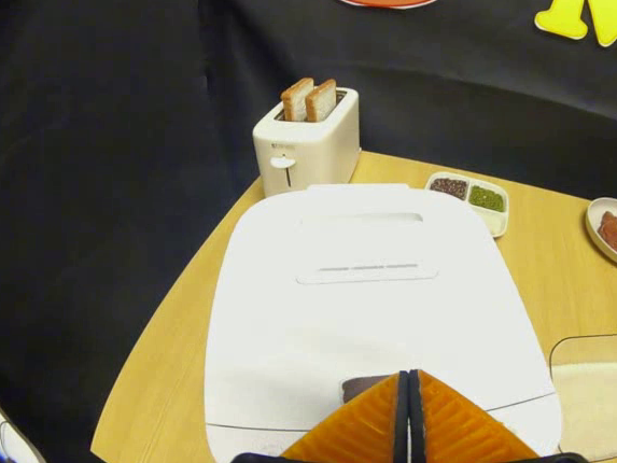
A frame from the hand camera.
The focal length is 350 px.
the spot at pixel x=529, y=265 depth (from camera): 41.9 cm
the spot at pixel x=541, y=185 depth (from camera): 63.1 cm
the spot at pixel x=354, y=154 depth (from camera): 59.6 cm
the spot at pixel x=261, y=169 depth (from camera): 50.8 cm
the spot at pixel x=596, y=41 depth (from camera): 38.0 cm
